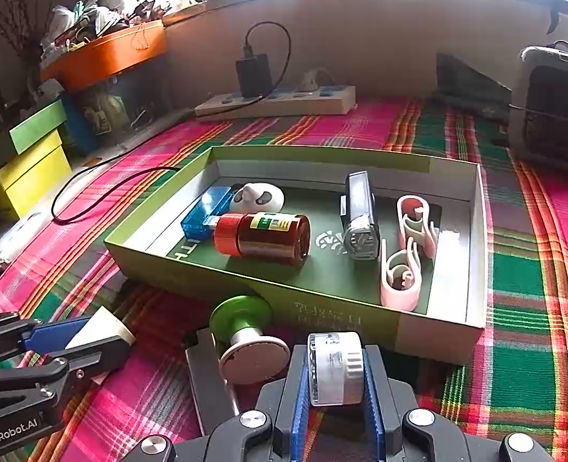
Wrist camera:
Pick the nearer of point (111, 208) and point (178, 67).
point (111, 208)
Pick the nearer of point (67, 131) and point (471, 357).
point (471, 357)
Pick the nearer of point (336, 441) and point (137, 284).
point (336, 441)
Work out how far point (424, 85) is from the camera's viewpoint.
45 cm
